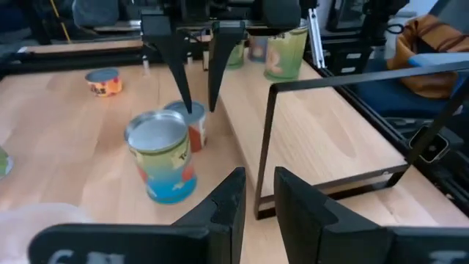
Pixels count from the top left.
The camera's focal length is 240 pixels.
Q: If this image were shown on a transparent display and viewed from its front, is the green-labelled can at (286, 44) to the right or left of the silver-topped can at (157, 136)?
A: right
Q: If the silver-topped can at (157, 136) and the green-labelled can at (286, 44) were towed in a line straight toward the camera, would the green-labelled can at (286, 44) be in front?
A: no
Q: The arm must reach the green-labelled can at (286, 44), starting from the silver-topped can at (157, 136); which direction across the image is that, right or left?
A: right
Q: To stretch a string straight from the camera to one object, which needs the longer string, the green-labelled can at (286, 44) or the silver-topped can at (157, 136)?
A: the green-labelled can
